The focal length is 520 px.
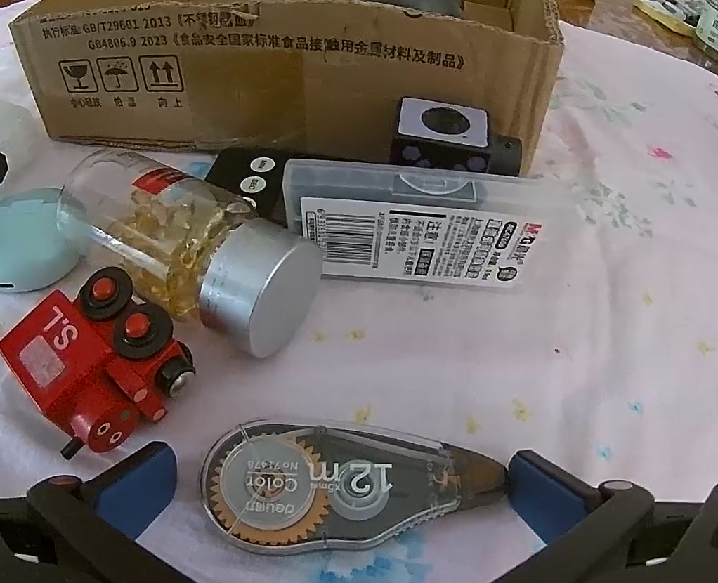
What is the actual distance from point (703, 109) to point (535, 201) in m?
0.290

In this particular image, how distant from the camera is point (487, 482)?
138 millimetres

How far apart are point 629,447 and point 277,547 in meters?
0.117

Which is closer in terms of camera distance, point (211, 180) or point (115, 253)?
point (115, 253)

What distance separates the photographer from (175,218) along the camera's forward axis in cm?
15.0

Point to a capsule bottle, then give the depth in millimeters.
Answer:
[193,249], 147 millimeters

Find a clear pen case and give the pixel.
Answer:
(418,227)

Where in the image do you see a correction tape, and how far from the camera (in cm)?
[348,492], 13.3 cm

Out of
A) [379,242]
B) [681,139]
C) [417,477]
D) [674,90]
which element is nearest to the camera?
[417,477]

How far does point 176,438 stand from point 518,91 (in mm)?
170

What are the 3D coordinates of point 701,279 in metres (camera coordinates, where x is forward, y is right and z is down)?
(0.204, 0.158, -0.008)

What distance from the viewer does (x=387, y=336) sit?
6.94 inches

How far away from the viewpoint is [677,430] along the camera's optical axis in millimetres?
157

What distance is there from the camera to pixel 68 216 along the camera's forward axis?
15.9 cm

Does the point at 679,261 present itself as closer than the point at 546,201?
No

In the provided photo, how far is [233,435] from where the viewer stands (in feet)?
0.478

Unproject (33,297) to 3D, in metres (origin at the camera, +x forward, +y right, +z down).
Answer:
(0.179, -0.129, 0.000)

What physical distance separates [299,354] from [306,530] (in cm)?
6.1

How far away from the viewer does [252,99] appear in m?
0.208

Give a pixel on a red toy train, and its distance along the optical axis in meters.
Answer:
(94, 360), 0.134 meters

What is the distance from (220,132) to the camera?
0.225 metres

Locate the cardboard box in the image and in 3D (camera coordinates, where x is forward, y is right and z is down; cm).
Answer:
(290, 58), at (19.0, -2.6, -9.2)

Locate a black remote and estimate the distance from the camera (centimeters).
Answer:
[249,178], 21.2 centimeters
